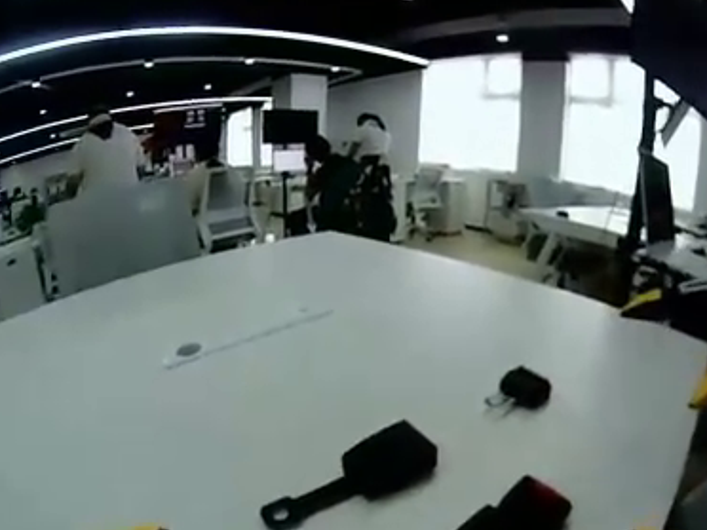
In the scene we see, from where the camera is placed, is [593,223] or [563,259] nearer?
[593,223]

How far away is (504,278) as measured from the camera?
866mm

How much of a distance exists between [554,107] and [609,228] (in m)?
3.279

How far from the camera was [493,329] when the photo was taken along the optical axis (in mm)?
606

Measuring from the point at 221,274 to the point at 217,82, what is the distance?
698.2 cm

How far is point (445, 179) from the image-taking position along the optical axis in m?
5.010

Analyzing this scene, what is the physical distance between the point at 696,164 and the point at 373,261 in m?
4.204

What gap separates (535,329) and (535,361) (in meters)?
0.116

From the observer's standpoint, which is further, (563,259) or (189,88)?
(189,88)

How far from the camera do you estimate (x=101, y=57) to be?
13.242ft

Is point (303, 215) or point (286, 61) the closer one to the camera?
point (303, 215)

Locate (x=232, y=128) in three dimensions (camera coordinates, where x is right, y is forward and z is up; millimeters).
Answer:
(-2168, 6744, 2509)

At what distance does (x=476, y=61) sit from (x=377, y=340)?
5615mm

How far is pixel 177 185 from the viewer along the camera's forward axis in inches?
45.71

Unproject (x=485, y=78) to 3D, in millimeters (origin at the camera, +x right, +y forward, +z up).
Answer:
(1716, 4951, 2650)

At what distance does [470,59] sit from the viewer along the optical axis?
5071mm

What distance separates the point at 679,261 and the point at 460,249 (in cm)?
357.8

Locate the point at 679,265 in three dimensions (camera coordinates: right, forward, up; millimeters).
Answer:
(684, 653, 36)

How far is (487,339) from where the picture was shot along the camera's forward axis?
22.52 inches

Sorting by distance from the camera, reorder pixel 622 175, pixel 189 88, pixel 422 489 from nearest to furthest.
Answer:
pixel 422 489 → pixel 622 175 → pixel 189 88

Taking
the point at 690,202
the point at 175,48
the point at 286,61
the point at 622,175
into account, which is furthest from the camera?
the point at 286,61

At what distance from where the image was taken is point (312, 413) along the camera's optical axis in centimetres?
41.3

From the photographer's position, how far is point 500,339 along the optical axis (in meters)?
0.571
